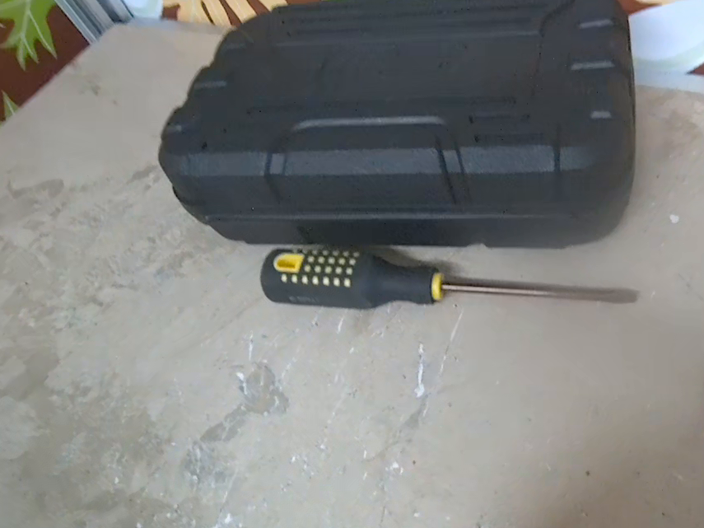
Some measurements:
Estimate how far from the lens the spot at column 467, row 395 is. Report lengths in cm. 25.4 cm
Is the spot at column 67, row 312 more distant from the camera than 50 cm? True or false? false
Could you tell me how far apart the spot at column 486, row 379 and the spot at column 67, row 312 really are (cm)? 25.9 cm
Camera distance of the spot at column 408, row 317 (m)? 0.291 m
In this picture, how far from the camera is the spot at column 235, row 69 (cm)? 34.5 cm
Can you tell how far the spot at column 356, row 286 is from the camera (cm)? 28.6 cm
